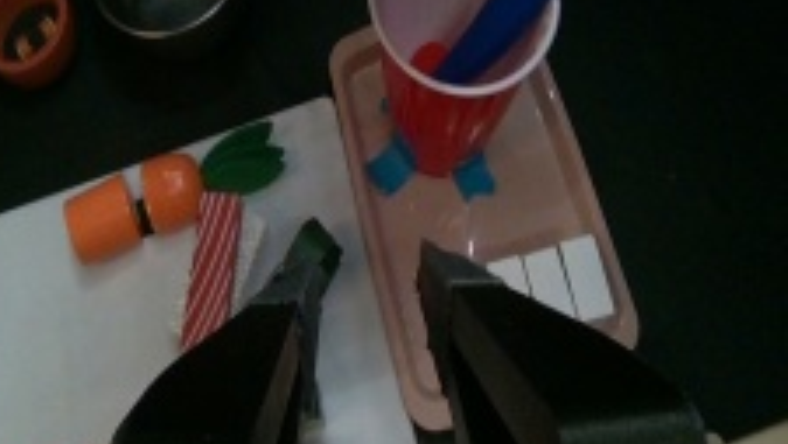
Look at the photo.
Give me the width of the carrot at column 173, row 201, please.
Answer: ~3.4 cm.
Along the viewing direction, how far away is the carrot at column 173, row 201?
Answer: ~33.8 cm.
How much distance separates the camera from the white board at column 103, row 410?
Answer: ~32.7 cm.
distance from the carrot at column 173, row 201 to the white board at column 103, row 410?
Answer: ~10.2 cm.
